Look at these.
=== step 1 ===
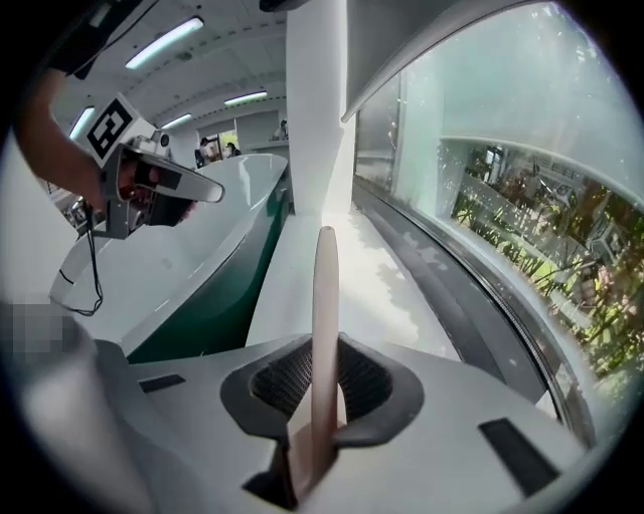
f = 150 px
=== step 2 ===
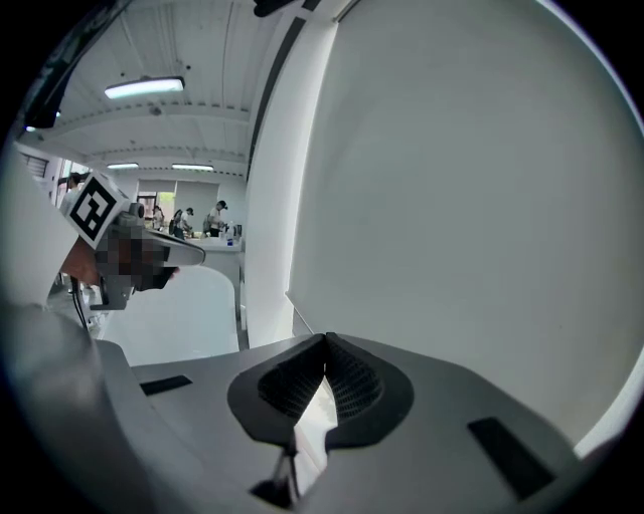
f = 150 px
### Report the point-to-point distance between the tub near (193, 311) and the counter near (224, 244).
81.3 cm

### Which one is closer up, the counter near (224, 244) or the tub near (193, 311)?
the tub

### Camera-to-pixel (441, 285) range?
14.4 cm

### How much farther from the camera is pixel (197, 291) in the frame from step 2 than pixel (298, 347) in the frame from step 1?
74.8 cm

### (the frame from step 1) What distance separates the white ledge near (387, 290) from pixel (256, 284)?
24.1 cm

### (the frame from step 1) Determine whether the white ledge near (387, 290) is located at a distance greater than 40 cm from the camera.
no

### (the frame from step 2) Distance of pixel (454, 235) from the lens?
13.4 cm

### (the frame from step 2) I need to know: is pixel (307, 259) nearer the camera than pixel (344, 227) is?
no

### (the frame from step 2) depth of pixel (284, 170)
54.0 cm

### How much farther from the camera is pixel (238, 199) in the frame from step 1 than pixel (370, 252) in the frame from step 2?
58.8 cm

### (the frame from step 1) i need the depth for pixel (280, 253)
34.2 cm

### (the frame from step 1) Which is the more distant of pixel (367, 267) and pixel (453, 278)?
pixel (367, 267)

